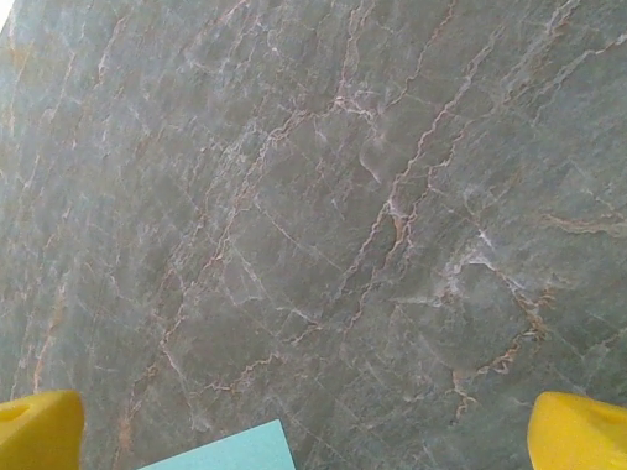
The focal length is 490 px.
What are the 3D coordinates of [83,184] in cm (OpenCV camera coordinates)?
(-14.1, -3.1, 29.3)

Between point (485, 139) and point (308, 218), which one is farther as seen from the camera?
point (308, 218)

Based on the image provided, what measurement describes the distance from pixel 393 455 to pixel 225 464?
0.278 ft

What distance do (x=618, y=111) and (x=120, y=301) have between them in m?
0.24

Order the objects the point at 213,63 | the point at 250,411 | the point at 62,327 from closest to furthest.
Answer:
the point at 250,411, the point at 213,63, the point at 62,327

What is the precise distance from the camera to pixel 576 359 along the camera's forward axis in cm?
12.5

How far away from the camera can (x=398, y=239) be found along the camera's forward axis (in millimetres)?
158

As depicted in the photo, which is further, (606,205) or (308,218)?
(308,218)

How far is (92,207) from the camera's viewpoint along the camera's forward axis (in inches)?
11.23

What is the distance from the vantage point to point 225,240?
0.21 metres

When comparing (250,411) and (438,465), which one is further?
(250,411)

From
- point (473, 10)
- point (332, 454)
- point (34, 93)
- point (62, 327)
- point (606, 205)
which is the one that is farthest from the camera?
point (34, 93)

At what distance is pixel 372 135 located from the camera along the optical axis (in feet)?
0.54

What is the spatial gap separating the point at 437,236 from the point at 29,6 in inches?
14.47

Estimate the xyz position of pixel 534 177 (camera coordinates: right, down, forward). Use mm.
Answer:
(61, -16, 133)

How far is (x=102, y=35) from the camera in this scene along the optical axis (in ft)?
0.93

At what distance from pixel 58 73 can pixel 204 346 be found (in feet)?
0.74

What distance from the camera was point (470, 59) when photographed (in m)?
0.14

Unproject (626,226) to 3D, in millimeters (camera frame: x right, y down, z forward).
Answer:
(77, -2, 119)

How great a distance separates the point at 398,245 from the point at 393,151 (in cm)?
3.1

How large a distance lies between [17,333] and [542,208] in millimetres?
361

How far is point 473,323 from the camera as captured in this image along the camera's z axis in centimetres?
14.2

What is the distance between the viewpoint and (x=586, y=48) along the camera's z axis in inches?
4.95
